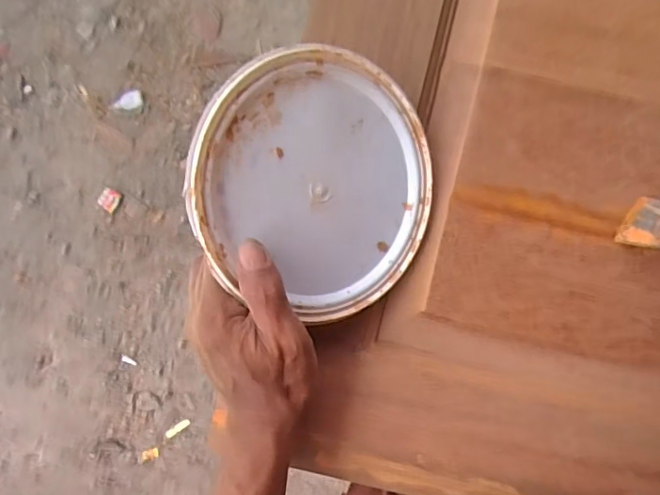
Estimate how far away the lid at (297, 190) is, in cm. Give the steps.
Edge pixels: (306, 42), (306, 324)
True size: about 18.8 cm
Size in pixels = 324 - 42 = 282 px
Focal length: about 540 px
Depth = focal length * true size / size in pixels = 540 * 18.8 / 282 = 36.0 cm
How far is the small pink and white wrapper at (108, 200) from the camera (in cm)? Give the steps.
Edge pixels: (116, 191), (104, 210)
True size: about 5.2 cm
Size in pixels = sqrt((116 - 104)^2 + (210 - 191)^2) = 22 px
Depth = focal length * true size / size in pixels = 540 * 5.2 / 22 = 127.6 cm
